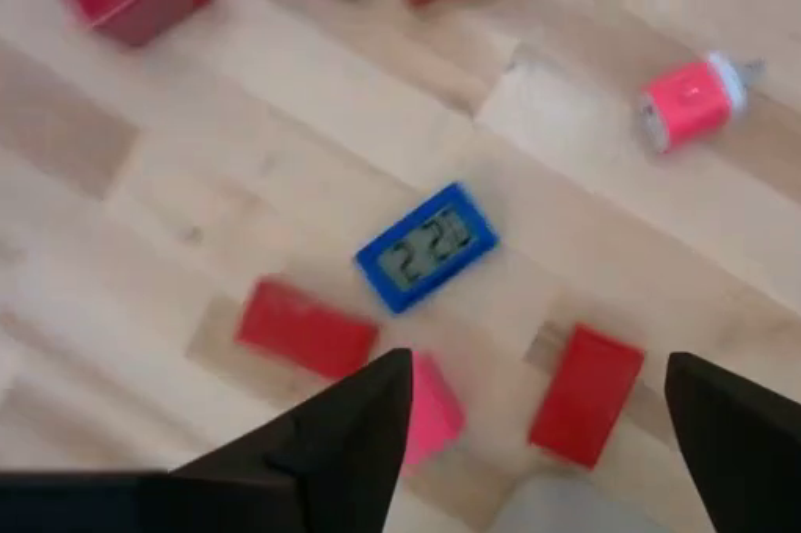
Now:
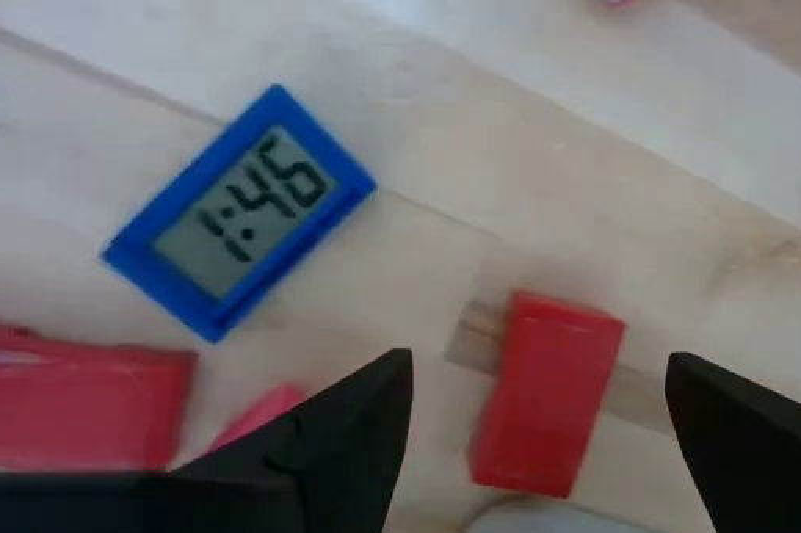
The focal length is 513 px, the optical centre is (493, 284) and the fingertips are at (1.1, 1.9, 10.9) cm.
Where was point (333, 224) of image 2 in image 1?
[470, 261]
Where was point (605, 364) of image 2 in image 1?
[629, 379]
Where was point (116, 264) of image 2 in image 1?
[361, 264]
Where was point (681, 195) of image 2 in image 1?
[702, 277]
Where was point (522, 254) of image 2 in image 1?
[585, 299]
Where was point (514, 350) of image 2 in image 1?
[566, 356]
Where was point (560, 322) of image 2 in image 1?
[602, 345]
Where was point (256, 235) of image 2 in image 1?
[429, 260]
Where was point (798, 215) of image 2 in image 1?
[798, 303]
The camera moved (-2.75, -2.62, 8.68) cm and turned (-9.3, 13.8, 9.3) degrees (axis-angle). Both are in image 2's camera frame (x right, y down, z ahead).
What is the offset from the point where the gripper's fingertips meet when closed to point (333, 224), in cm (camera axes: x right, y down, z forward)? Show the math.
In image 1: (470, 261)
Lens distortion: small
With the camera's turn undone = (470, 261) rotated by (9.3, -13.8, -9.3) degrees = (330, 188)
Disparity in y = 188 − 224 = -36 px
Pixels from centre = 188 − 284 = -96 px
Depth = (focal length × move down − pixels from centre × move ahead) / disparity = (513 × (-2.62) − (-96) × 8.68) / (-36) = (-1344.06 − (-833.28)) / (-36) = -510.78 / (-36) = 14.2 cm
Right of the camera = (x − centre x) × depth / focal length = (333 − 493) × 14.2 / 513 = -4.4 cm
Down from the camera = (y − centre y) × depth / focal length = (224 − 284) × 14.2 / 513 = -1.7 cm
Offset = (right, down, depth) − fingertips = (-4.4, -1.7, 14.2) − (1.1, 1.9, 10.9) = (-5.5, -3.6, 3.3) cm
Between the fingers? no
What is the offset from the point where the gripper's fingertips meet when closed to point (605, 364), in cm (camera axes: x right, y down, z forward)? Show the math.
In image 1: (629, 379)
Lens distortion: small
With the camera's turn undone = (629, 379) rotated by (9.3, -13.8, -9.3) degrees = (508, 281)
Disparity in x = 508 − 605 = -97 px
Pixels from centre = 508 − 493 = 15 px
Depth = (focal length × move right − pixels from centre × move ahead) / disparity = (513 × (-2.75) − 15 × 8.68) / (-97) = (-1410.75 − 130.2) / (-97) = -1540.95 / (-97) = 15.9 cm
Right of the camera = (x − centre x) × depth / focal length = (605 − 493) × 15.9 / 513 = 3.5 cm
Down from the camera = (y − centre y) × depth / focal length = (364 − 284) × 15.9 / 513 = 2.5 cm
Offset = (right, down, depth) − fingertips = (3.5, 2.5, 15.9) − (1.1, 1.9, 10.9) = (2.4, 0.6, 5.0) cm
Between the fingers? no
